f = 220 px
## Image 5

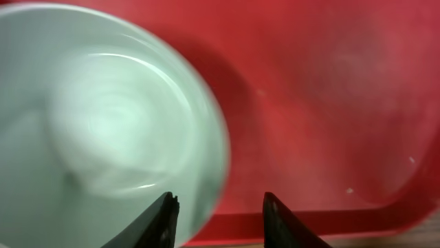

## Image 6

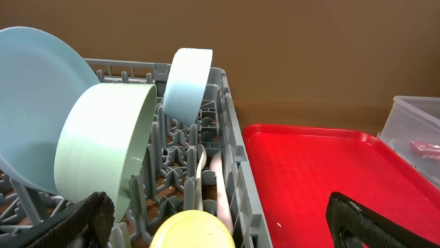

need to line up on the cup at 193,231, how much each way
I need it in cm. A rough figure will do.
Left: 2 cm; down: 6 cm

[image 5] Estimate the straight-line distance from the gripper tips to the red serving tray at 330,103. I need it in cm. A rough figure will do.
10 cm

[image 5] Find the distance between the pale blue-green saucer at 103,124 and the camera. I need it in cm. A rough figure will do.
13 cm

